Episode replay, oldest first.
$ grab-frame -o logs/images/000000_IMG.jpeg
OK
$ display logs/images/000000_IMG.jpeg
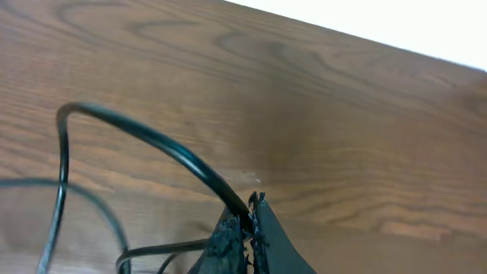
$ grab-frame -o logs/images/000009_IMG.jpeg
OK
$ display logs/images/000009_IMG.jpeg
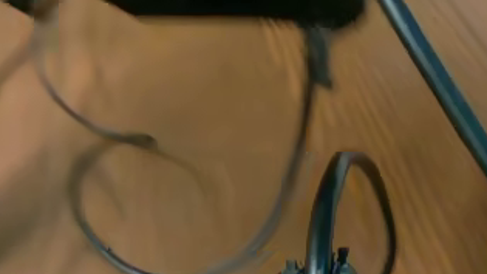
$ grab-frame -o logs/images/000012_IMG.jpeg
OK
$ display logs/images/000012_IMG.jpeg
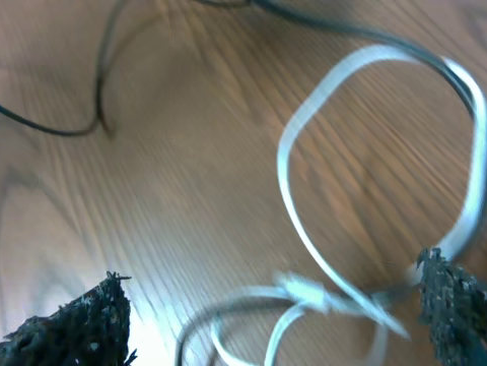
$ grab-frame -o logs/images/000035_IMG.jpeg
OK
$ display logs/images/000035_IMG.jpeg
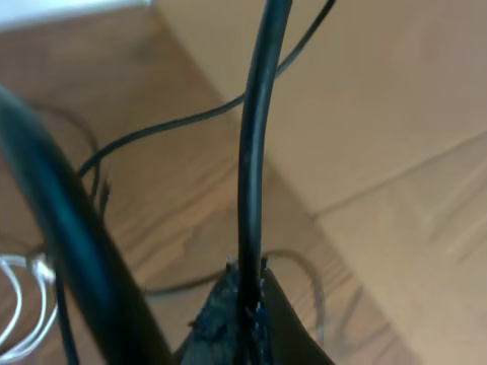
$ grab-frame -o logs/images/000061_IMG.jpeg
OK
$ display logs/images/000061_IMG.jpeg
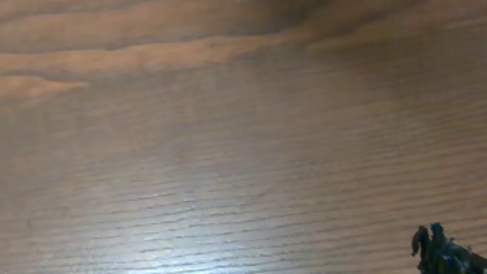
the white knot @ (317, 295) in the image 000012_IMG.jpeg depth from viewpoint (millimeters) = 237
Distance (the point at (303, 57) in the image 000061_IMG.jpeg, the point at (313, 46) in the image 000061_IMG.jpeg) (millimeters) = 9
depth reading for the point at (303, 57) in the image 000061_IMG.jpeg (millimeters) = 260
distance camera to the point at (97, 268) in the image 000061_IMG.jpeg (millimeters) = 263
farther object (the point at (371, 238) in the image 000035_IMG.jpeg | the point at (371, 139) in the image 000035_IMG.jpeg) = point at (371, 238) in the image 000035_IMG.jpeg
